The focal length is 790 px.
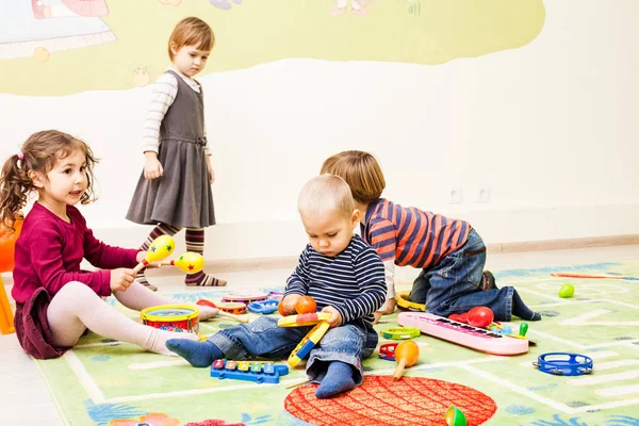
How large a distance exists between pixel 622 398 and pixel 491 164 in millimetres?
2486

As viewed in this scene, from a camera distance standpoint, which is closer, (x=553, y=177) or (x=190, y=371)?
(x=190, y=371)

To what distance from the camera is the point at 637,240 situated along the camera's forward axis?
4.23 m

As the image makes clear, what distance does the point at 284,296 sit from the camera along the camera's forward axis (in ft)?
6.13

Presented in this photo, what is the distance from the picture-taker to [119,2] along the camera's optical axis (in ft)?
10.3

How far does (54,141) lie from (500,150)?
8.25 ft

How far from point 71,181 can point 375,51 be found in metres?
1.99

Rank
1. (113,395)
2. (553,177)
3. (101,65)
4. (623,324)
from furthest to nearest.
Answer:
(553,177)
(101,65)
(623,324)
(113,395)

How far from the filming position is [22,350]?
6.75ft

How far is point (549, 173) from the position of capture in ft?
13.5

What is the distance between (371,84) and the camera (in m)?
3.68

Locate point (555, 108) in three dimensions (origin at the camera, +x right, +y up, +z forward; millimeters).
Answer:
(1217, 541, 4090)

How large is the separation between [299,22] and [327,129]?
49 cm

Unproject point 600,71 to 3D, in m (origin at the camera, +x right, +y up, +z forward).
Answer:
(1.48, 0.74, 4.17)

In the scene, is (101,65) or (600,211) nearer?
(101,65)

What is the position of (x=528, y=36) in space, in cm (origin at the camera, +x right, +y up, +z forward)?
(105, 88, 398)

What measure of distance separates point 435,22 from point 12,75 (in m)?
1.91

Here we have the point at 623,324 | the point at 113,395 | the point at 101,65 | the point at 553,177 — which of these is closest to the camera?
the point at 113,395

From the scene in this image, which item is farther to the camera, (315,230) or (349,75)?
(349,75)

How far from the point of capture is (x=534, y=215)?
4.02 meters

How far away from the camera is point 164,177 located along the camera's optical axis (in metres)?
2.92

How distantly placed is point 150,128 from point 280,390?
149 cm

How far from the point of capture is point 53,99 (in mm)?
3115
